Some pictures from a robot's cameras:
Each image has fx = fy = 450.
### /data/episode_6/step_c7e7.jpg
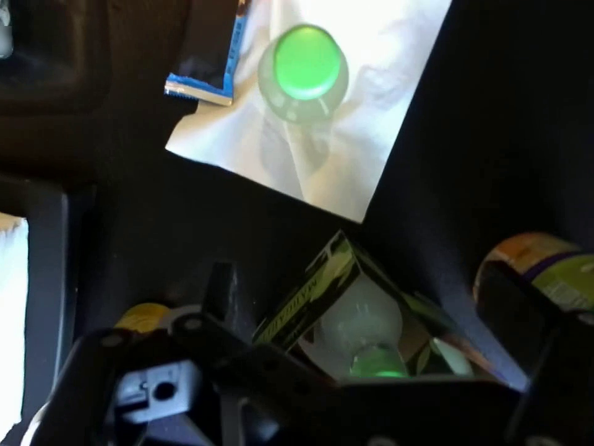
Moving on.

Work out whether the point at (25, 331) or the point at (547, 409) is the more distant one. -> point at (25, 331)
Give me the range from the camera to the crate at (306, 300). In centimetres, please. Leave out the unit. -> 31.0
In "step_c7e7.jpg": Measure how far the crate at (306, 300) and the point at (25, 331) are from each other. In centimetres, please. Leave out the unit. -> 22.0
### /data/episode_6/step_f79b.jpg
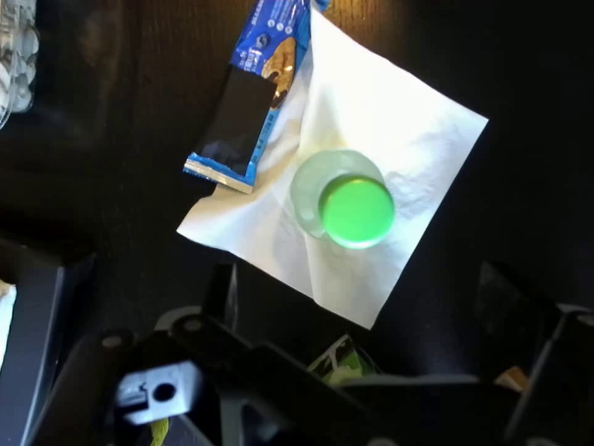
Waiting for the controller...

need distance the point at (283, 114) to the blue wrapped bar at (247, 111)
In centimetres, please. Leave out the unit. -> 2.5
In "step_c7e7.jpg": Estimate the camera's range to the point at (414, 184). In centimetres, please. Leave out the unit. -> 35.0
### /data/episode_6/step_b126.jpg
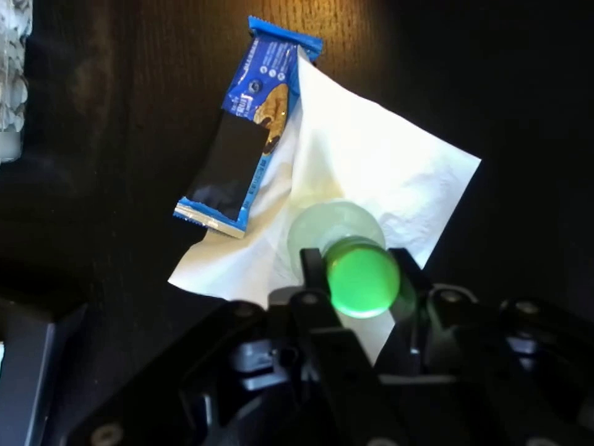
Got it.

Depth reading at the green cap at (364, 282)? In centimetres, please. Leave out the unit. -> 14.7
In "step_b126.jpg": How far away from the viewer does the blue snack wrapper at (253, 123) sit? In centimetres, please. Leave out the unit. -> 29.6
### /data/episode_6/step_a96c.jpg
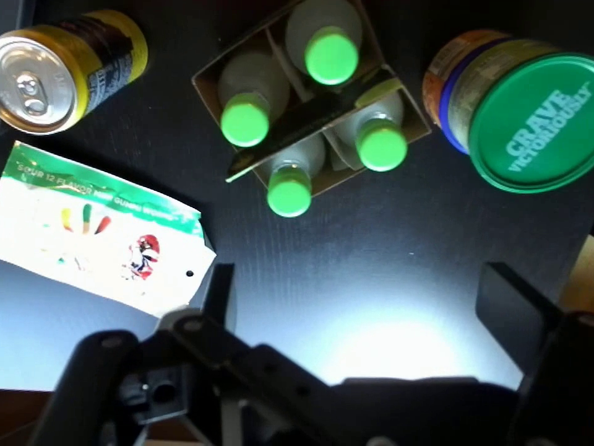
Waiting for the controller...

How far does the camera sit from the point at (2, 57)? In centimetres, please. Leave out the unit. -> 24.5
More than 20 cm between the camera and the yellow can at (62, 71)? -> yes
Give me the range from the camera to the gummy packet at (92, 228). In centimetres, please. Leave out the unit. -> 44.0
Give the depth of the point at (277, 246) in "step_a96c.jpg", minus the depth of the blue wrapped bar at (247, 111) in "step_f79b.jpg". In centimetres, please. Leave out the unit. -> 17.1
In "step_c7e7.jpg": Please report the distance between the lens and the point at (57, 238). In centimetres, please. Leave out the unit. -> 31.5
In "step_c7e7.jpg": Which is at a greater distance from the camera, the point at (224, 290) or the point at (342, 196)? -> point at (342, 196)
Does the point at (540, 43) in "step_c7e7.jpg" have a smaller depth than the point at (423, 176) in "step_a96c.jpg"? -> yes
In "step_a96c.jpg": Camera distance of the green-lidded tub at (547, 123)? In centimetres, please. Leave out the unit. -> 28.6
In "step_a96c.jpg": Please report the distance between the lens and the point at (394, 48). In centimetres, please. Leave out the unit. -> 38.1
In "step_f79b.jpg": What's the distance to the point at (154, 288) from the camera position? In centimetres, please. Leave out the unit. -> 33.2
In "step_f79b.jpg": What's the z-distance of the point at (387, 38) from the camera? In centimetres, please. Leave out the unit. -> 31.0
